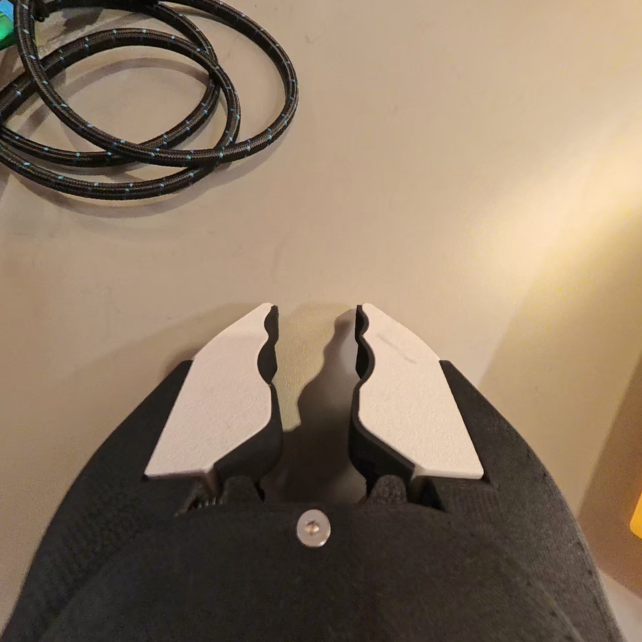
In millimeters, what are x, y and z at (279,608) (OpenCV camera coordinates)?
(-6, 41, 41)

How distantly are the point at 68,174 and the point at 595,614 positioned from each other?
23.5 centimetres

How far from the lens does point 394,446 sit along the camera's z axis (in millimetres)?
67

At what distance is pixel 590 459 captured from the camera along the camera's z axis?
14.7 centimetres

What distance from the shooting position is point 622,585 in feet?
0.446

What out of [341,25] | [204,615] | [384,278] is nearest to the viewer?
[204,615]

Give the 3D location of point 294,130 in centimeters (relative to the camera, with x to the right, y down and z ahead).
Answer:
(-1.5, -11.0, 17.1)

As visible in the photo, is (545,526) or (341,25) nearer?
(545,526)

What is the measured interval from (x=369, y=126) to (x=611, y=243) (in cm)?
16.0

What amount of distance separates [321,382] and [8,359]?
142 mm

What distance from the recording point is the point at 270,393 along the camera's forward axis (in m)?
0.080

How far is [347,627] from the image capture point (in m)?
0.039

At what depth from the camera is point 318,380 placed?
143 millimetres

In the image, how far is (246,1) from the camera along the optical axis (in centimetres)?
18.6

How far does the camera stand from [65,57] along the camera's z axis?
0.486 ft

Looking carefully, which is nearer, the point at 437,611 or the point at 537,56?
the point at 437,611

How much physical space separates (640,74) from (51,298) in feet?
1.277

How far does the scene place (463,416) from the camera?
2.92 inches

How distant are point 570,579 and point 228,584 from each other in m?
0.054

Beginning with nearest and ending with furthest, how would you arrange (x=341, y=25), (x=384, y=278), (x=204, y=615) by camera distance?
(x=204, y=615)
(x=384, y=278)
(x=341, y=25)

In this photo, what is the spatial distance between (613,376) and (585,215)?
96 mm

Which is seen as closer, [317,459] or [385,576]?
[385,576]

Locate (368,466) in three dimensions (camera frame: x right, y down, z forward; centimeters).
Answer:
(1.2, 3.7, 7.3)
